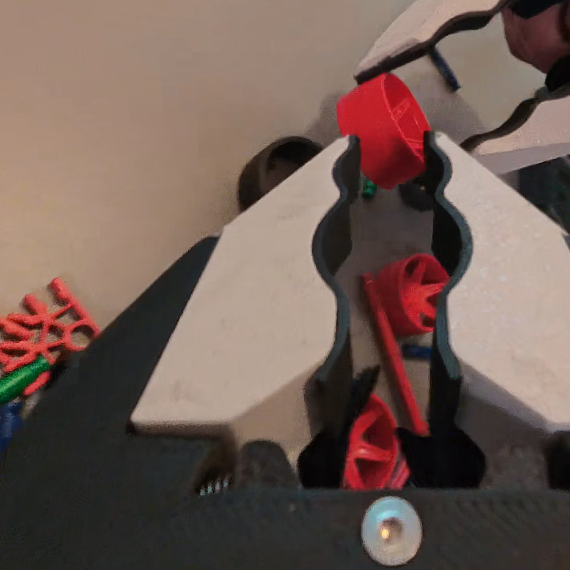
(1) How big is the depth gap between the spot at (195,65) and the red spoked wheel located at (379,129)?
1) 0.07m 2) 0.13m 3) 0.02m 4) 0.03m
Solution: 1
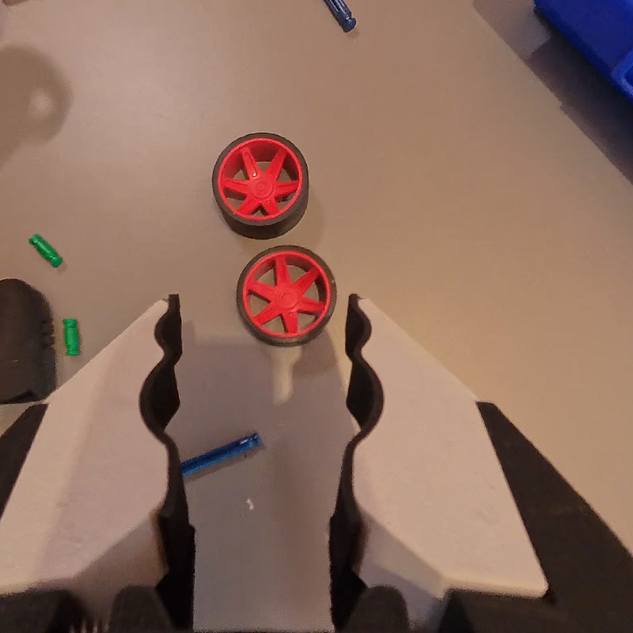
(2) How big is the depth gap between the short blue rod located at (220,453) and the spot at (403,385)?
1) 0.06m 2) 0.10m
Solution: 2
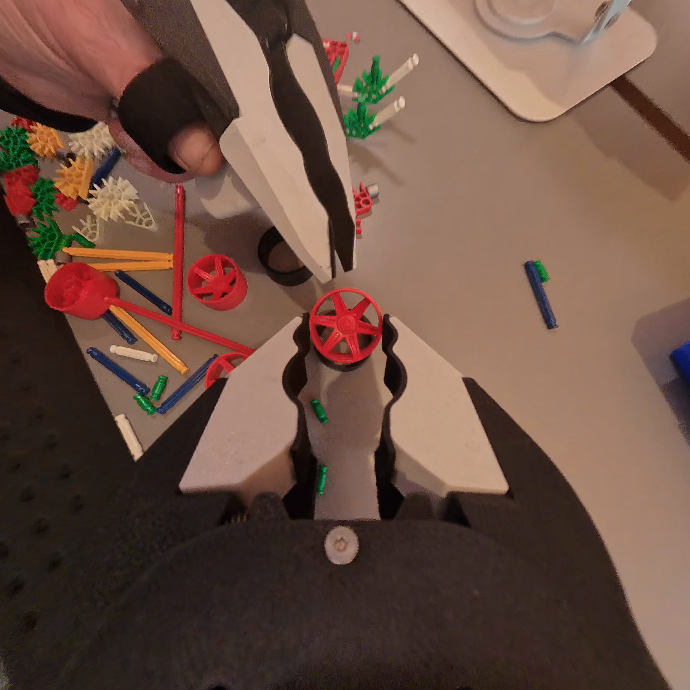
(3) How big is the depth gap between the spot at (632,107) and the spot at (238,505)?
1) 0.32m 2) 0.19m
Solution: 2
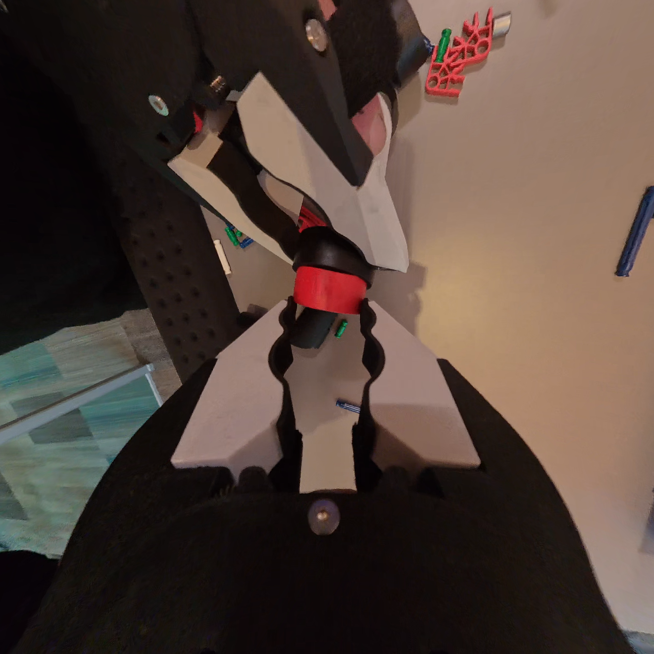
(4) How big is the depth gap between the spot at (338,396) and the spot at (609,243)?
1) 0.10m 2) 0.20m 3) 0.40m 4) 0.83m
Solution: 1
